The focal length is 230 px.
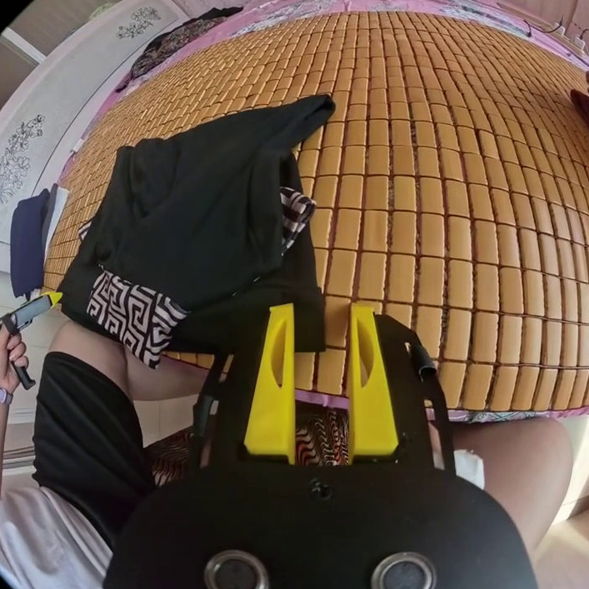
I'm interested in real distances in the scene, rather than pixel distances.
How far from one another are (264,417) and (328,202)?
16.4 centimetres

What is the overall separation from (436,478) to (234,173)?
23.9cm

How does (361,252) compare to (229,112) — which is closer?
(361,252)

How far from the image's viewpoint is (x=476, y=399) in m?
0.120

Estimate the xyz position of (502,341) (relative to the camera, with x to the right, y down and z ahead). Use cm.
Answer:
(14.2, 3.1, 11.8)

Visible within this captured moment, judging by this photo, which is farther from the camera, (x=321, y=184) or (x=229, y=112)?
(x=229, y=112)

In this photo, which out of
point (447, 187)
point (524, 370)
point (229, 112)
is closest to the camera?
point (524, 370)

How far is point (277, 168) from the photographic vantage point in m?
0.179

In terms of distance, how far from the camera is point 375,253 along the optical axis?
16.0cm

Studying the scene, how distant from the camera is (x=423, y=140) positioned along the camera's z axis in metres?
0.164

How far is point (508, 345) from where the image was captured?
0.382 ft

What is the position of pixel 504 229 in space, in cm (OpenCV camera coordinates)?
(15.9, -5.3, 13.0)

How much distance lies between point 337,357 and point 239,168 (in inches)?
7.23

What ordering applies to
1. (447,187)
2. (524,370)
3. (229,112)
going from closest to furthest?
(524,370) → (447,187) → (229,112)

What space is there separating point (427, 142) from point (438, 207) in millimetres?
70

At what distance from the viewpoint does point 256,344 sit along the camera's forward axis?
0.094 m

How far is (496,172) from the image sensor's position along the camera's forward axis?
0.139 metres

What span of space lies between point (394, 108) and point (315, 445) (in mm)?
433

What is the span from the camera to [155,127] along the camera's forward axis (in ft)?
1.066

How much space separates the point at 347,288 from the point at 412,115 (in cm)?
18.9

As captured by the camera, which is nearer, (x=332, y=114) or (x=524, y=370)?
(x=524, y=370)

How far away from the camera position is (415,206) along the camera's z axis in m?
0.156

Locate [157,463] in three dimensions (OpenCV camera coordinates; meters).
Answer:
(-0.188, 0.215, 0.231)
